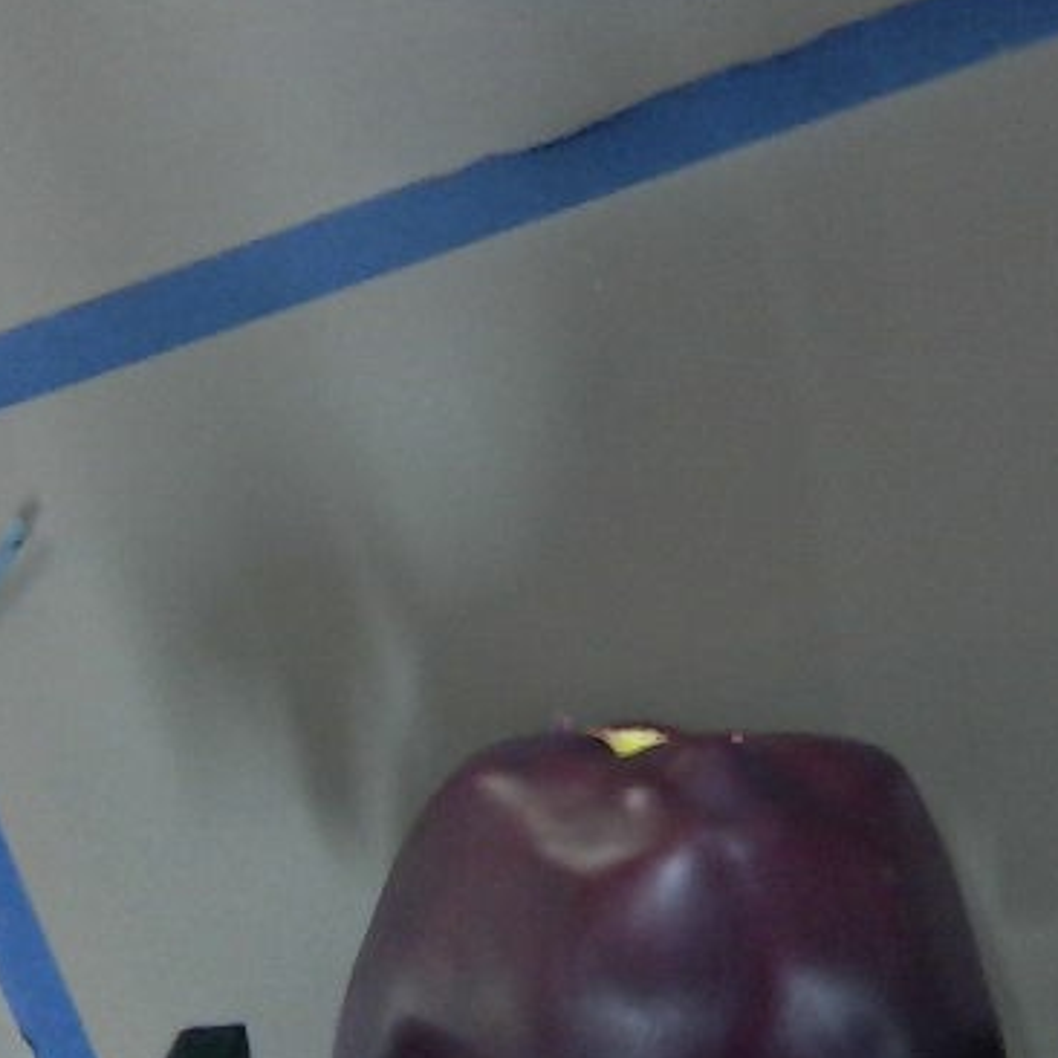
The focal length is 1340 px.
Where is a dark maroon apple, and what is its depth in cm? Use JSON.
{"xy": [672, 998], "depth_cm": 14.4}
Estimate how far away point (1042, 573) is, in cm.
17.7
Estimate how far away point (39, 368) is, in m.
0.18
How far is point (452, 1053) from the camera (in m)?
0.15
